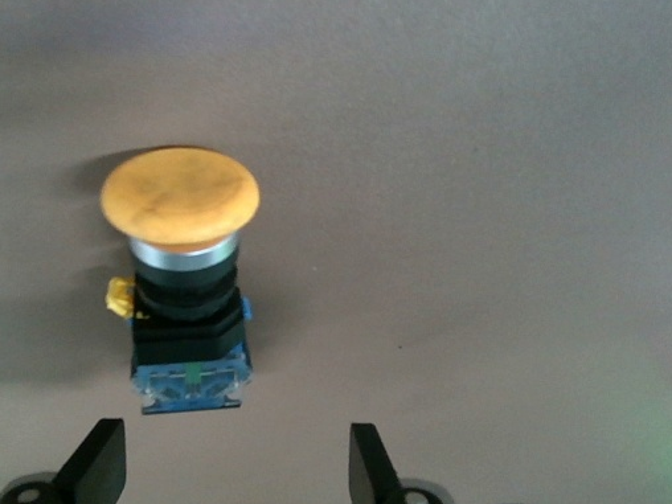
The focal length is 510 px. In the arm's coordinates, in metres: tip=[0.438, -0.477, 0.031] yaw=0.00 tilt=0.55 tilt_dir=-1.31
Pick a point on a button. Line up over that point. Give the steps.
Button: at (181, 277)
Where the gripper would land: (224, 370)
Gap right in the picture ≈ -0.009 m
Gap up in the picture ≈ 0.069 m
Picture right, in the arm's axes = (cos(yaw), sin(yaw)) = (cos(0.00), sin(0.00)) = (1.000, 0.000)
Picture up, in the arm's axes = (-sin(yaw), cos(yaw)) = (0.000, 1.000)
Move = gap right × picture right + gap up × picture up = -0.009 × (1.000, 0.000) + 0.069 × (0.000, 1.000) = (-0.009, 0.069) m
Target = tip + move = (0.438, -0.477) + (-0.009, 0.069) = (0.429, -0.408) m
Length of the move = √((-0.009)² + 0.069²) = 0.070 m
Lined up before moving (within 0.02 m)? 0.070 ≥ 0.02, so no
